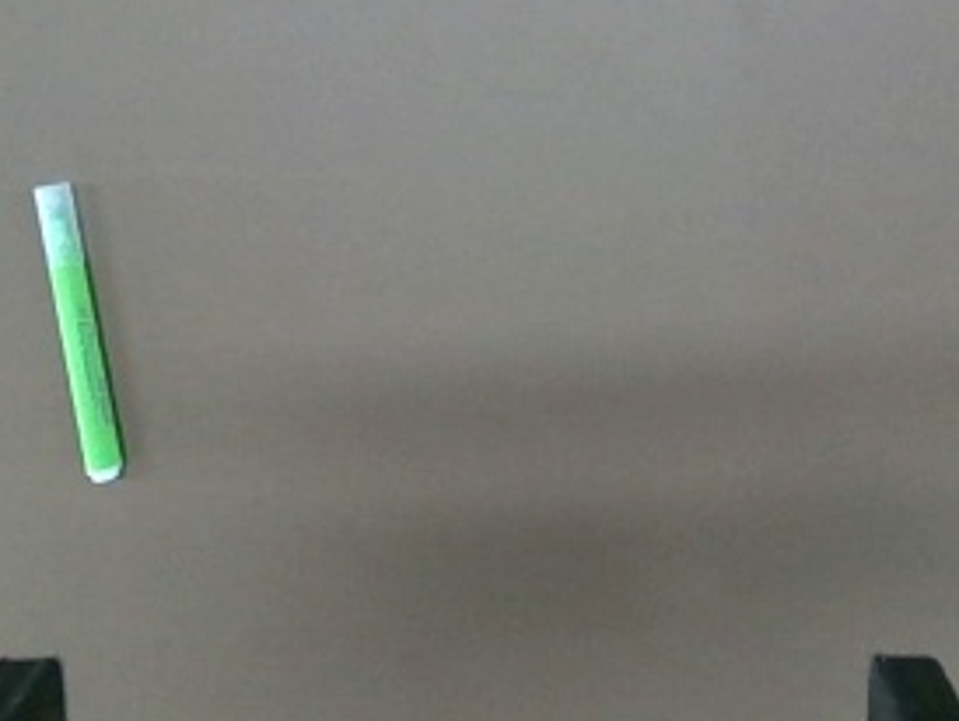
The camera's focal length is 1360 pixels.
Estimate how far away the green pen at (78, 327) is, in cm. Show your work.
True size ≈ 13.4 cm
Edge pixels: (52, 182), (107, 481)
Size in the image = √((107 - 52)² + (481 - 182)²) = 304 px
Distance = focal length · true size / size in the image = 1360 · 13.4 / 304 = 59.9 cm
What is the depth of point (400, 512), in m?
0.596
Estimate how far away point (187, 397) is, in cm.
59.7
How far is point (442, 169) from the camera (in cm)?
58.2
